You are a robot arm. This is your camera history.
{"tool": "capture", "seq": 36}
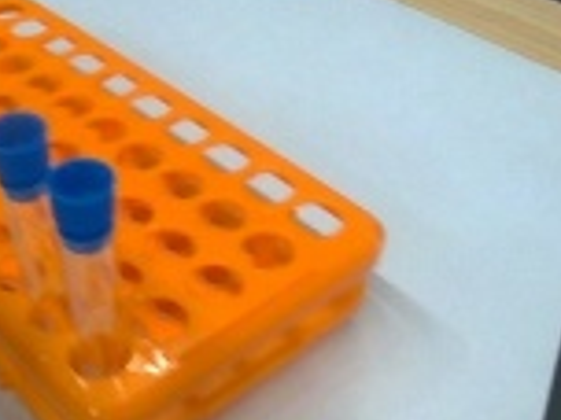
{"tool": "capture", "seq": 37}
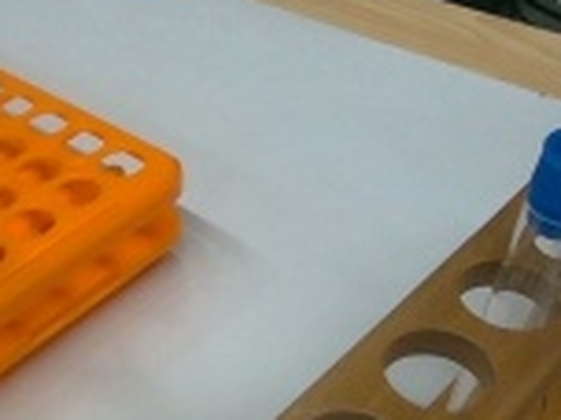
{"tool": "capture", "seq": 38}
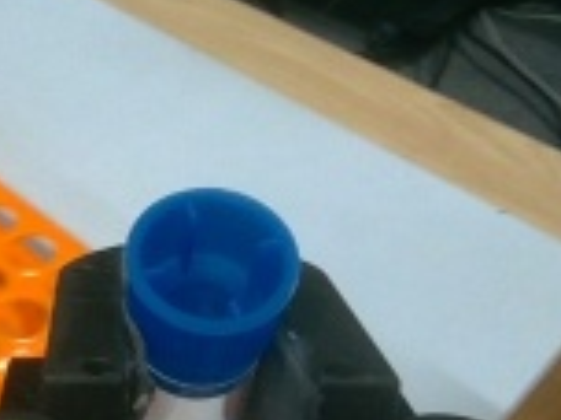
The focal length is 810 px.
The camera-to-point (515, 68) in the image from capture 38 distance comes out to 180.2 centimetres.
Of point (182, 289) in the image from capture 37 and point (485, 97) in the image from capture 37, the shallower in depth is point (182, 289) in the image from capture 37.
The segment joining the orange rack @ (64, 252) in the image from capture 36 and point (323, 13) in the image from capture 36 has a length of 32.4 centimetres.
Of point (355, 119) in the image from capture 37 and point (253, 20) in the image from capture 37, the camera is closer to point (355, 119) in the image from capture 37.
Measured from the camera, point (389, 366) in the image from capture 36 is 29.4 centimetres away.
